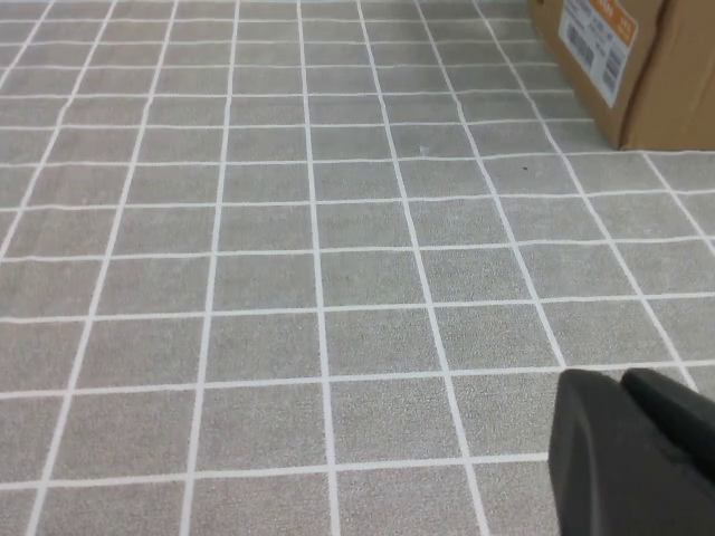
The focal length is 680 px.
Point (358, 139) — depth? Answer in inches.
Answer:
About 16.0 in from the camera.
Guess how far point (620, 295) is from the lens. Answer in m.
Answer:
0.312 m.
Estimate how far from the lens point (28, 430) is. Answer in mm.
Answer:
It's roughly 249 mm from the lens.
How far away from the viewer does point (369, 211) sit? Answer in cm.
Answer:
Looks like 35.3 cm.
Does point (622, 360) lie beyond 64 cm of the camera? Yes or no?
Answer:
No.
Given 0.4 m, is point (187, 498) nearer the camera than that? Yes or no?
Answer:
Yes.
